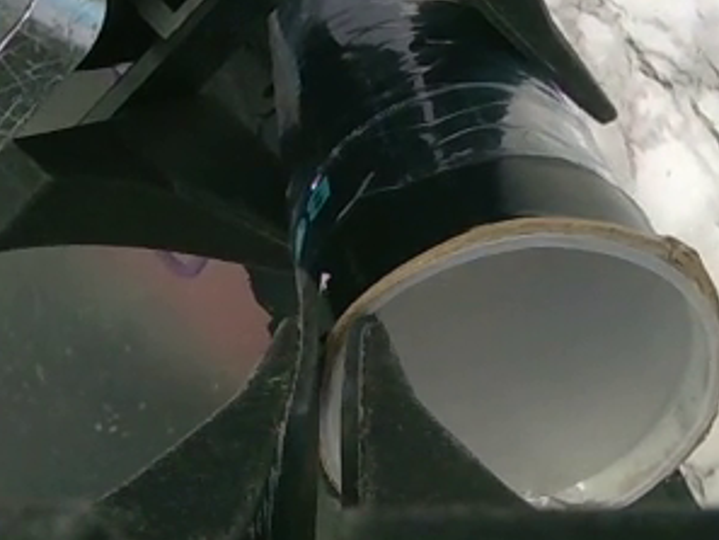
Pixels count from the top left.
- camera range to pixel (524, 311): 15.2 centimetres
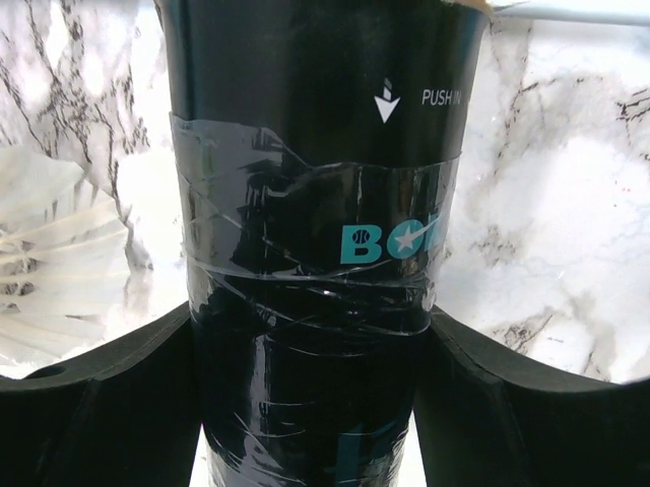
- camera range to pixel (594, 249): 14.4 centimetres
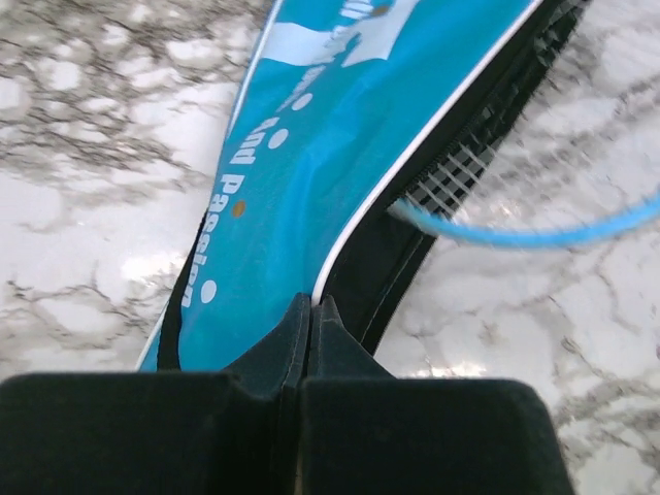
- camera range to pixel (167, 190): 27.6 centimetres
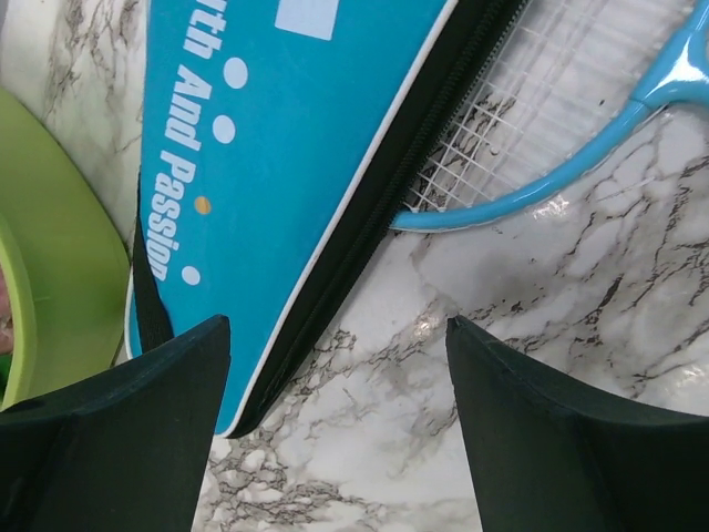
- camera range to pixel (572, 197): 15.2 centimetres
